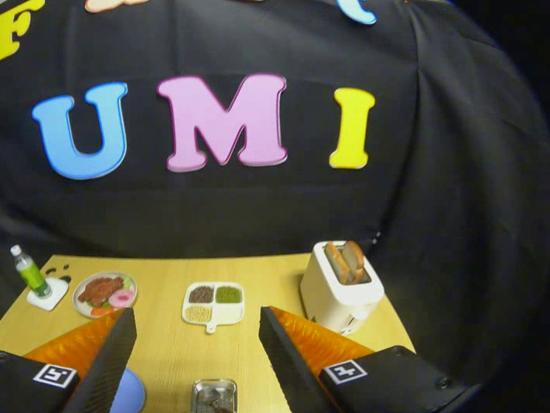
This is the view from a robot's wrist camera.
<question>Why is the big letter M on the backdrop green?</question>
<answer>It's not green, it's pink/purple.</answer>
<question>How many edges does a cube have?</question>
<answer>A cube has 12 edges.</answer>
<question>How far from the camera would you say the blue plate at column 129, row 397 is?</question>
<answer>about 29.0 centimetres</answer>
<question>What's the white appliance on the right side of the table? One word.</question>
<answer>Toaster</answer>
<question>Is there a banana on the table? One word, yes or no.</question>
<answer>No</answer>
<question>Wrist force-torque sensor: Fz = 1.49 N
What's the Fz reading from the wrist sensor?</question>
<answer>The wrist sensor reads Fz = 1.49 N.</answer>
